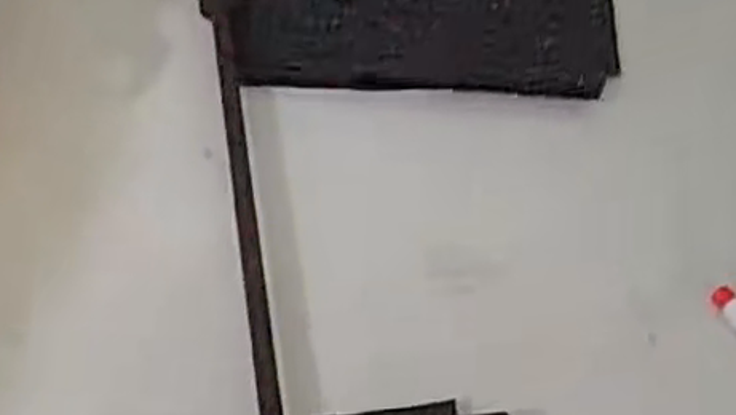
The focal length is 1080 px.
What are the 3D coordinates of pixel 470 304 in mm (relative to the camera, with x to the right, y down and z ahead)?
(44, 41, 462)

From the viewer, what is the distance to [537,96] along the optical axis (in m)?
0.53

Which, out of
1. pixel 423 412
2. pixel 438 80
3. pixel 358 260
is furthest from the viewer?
pixel 438 80

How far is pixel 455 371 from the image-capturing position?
1.465ft

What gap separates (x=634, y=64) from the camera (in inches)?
21.97

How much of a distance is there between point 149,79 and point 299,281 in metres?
0.14

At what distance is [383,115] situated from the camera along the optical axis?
52.1 centimetres

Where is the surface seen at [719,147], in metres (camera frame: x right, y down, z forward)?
(0.169, -0.029, 0.526)

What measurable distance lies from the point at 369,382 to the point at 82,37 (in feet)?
0.81

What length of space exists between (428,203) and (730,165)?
0.493ft

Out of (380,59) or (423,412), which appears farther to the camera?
(380,59)

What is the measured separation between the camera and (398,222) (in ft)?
1.59

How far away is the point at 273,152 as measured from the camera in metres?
0.51

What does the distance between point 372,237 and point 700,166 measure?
0.530 ft

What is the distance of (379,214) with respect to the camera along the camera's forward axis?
0.49m

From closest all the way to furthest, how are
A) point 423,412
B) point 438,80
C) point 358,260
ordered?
point 423,412
point 358,260
point 438,80

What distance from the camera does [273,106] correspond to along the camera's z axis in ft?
1.71

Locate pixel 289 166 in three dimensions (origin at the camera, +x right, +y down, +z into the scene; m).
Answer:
(-0.036, -0.019, 0.502)

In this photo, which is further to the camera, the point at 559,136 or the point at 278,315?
the point at 559,136

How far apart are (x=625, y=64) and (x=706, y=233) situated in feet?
0.36

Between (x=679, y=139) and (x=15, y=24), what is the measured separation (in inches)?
13.46

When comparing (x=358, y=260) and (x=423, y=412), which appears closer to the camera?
(x=423, y=412)

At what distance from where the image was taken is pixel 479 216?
0.48 metres
